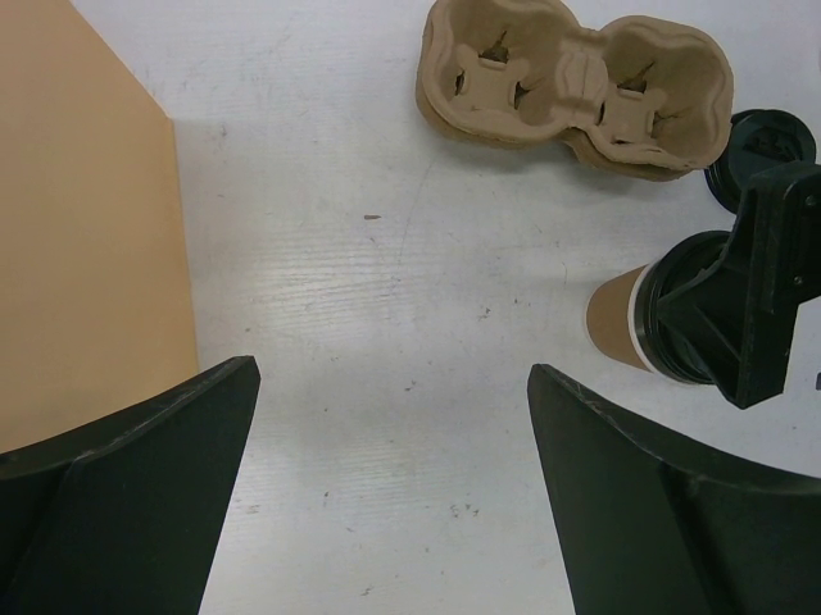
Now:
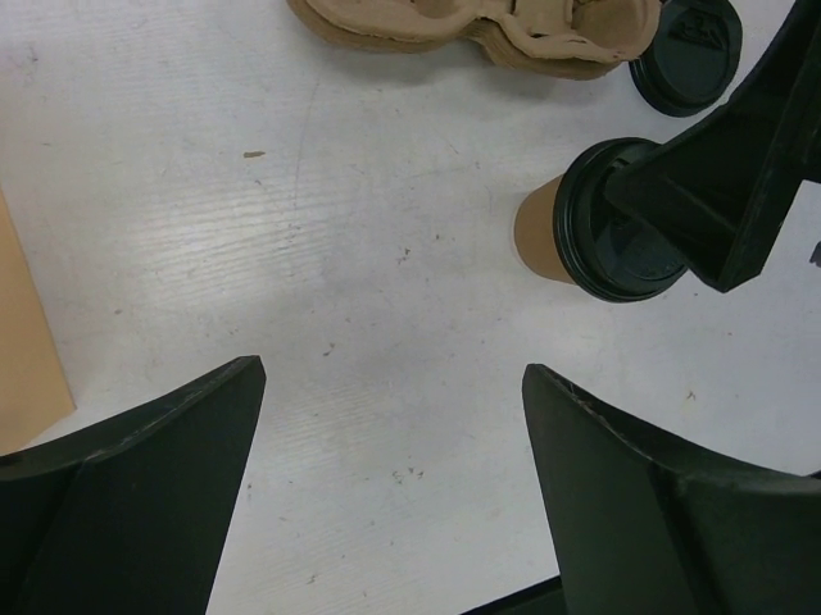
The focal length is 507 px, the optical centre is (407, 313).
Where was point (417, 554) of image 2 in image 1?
[463, 588]
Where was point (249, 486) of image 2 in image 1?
[326, 494]
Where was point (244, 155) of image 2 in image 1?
[364, 217]
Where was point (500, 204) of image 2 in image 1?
[575, 279]
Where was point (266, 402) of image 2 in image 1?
[351, 423]
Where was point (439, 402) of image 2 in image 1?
[500, 448]
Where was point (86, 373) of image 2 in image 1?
hidden
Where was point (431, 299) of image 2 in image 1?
[504, 354]
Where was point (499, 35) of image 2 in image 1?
[586, 141]
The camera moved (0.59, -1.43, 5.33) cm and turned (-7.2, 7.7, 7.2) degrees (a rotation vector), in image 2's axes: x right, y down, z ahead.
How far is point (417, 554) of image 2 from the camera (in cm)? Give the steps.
Same point in image 1: (463, 588)
Lens distortion: small
Corrected for the turn = (463, 588) rotated by (7.2, -7.7, -7.2) degrees = (421, 504)
Parallax in y = 504 − 554 = -50 px
Pixels from centre = 504 − 313 = 191 px
Depth = (focal length × move down − pixels from centre × move ahead) / parallax = (507 × (-1.43) − 191 × 5.33) / (-50) = (-725.01 − 1018.03) / (-50) = -1743.04 / (-50) = 34.9 cm
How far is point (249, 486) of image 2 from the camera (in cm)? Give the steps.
Same point in image 1: (326, 494)
Lens distortion: small
Corrected for the turn = (326, 494) rotated by (7.2, -7.7, -7.2) degrees = (278, 442)
Parallax in y = 442 − 486 = -44 px
Pixels from centre = 442 − 313 = 129 px
Depth = (focal length × move down − pixels from centre × move ahead) / parallax = (507 × (-1.43) − 129 × 5.33) / (-44) = (-725.01 − 687.57) / (-44) = -1412.58 / (-44) = 32.1 cm
